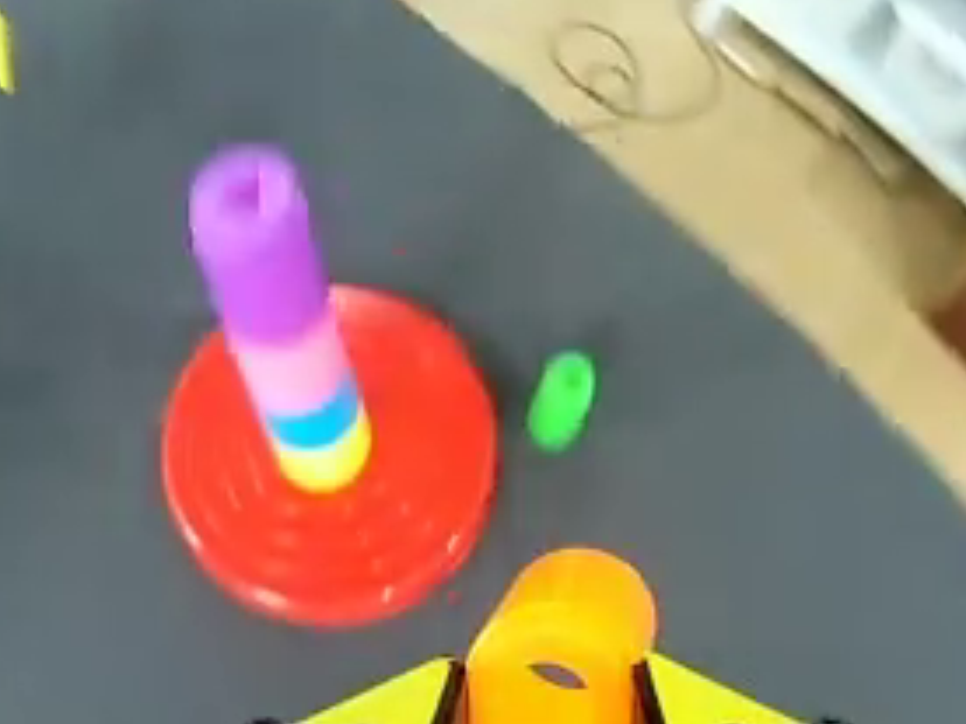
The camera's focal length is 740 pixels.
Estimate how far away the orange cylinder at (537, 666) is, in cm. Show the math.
True span ≈ 2.6 cm
Edges: (470, 666), (638, 666)
Apparent span = 638 - 470 = 168 px
Depth = focal length * true span / apparent span = 740 * 2.6 / 168 = 11.5 cm
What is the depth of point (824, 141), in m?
1.49
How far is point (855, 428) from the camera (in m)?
0.43
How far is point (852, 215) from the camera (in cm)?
143.5
